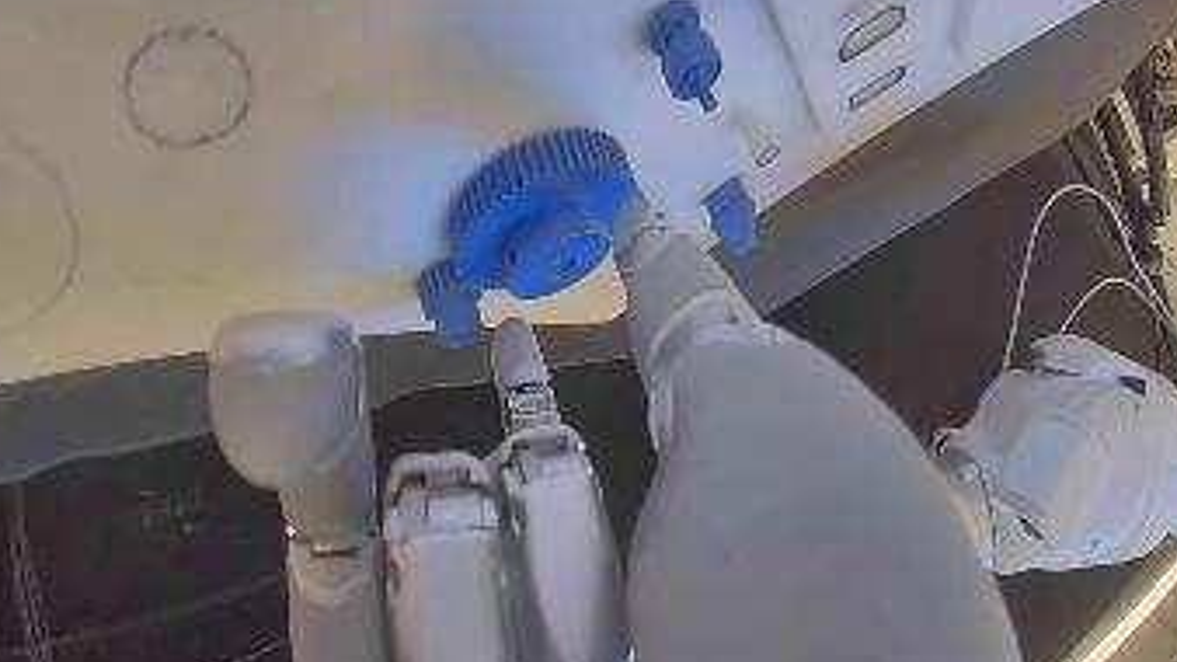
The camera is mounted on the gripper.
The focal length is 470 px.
Please work out how wide the blue gear at (544, 210) is. No need to be exact. -> approximately 54 mm
